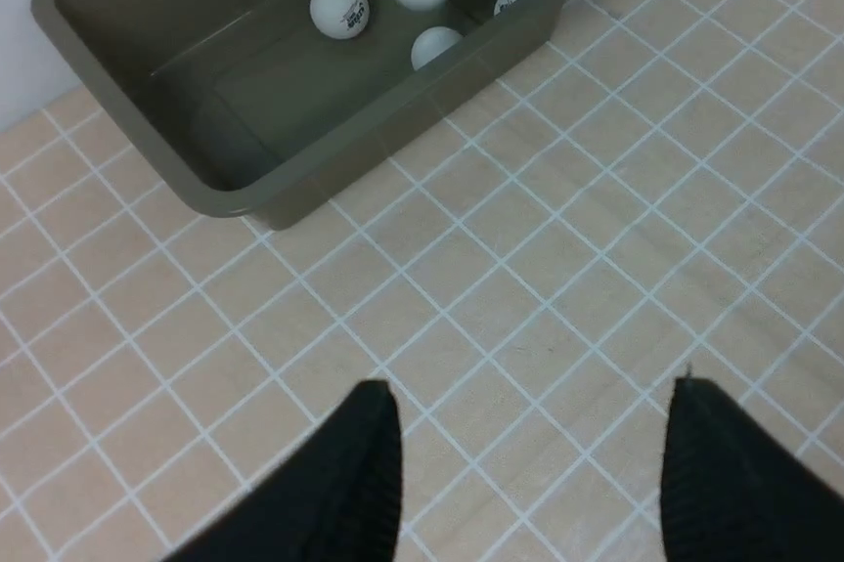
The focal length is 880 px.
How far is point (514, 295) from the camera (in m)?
0.530
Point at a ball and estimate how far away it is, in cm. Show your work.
Position in the image: (339, 3)
Opposite edges: (309, 9), (369, 9)
Size in the image = 369 - 309 = 60 px
True size ≈ 4.0 cm
Distance = focal length · true size / size in the image = 880 · 4.0 / 60 = 58.7 cm
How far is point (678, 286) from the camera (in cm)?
53.0
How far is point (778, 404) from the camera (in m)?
0.494
